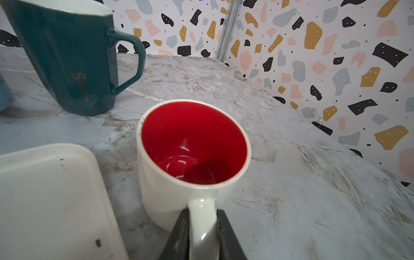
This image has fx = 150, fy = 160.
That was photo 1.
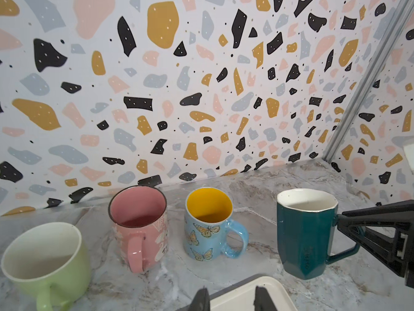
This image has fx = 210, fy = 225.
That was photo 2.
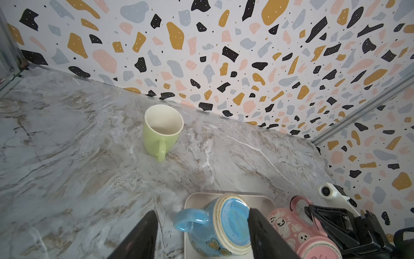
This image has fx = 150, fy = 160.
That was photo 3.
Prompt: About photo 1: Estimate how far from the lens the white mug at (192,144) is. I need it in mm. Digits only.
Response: 157

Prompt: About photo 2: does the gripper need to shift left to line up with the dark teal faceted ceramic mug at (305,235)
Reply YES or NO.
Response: NO

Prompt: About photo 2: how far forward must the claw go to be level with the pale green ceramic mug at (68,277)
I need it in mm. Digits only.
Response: 138

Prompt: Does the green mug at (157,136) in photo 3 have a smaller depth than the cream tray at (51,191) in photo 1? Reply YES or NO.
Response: NO

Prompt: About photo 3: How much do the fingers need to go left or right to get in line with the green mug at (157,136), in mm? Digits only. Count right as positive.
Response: -91

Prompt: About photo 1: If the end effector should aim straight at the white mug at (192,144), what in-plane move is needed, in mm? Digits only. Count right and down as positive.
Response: -11, -10

